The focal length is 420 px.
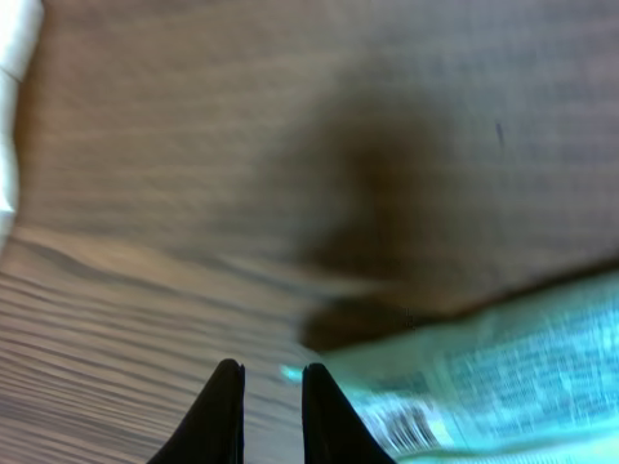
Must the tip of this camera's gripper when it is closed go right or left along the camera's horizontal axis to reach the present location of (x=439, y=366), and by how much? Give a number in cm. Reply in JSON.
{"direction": "right", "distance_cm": 4.1}

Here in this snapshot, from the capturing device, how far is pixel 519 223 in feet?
0.372

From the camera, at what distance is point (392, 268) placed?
122 millimetres

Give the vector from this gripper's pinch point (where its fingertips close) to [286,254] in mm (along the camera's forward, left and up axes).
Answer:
(33, 1, 28)

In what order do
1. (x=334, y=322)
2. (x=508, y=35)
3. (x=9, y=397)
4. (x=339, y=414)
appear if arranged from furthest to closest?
(x=9, y=397)
(x=334, y=322)
(x=508, y=35)
(x=339, y=414)

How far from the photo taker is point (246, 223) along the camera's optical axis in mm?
128

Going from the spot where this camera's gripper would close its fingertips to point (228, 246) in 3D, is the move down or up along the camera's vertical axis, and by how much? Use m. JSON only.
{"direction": "up", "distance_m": 0.030}

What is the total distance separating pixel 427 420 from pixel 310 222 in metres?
0.065

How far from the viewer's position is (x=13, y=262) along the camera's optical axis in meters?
0.148

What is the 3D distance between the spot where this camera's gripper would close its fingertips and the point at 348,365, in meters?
0.037

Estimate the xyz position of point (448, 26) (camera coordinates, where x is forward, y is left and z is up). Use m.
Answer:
(0.109, -0.035, 0.053)

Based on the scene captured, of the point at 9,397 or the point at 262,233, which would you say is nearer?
the point at 262,233

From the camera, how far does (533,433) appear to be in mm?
112

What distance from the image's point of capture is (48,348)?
0.152 m

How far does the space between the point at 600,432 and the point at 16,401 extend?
0.199 m

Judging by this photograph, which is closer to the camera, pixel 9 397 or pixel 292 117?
pixel 292 117

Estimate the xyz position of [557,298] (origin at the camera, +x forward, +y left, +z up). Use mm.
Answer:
(112, -65, -17)

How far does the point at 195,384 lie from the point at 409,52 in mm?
124

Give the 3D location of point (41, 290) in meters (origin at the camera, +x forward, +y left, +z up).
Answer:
(0.148, 0.099, -0.022)

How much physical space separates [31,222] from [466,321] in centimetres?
14.9

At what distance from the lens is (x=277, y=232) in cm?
12.7

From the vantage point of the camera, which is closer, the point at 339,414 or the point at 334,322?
the point at 339,414

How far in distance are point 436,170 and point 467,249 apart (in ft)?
0.076

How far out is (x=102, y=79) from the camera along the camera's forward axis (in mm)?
129

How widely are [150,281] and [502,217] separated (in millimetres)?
110

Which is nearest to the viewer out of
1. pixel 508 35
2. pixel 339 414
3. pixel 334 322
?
pixel 339 414

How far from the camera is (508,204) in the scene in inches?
4.45
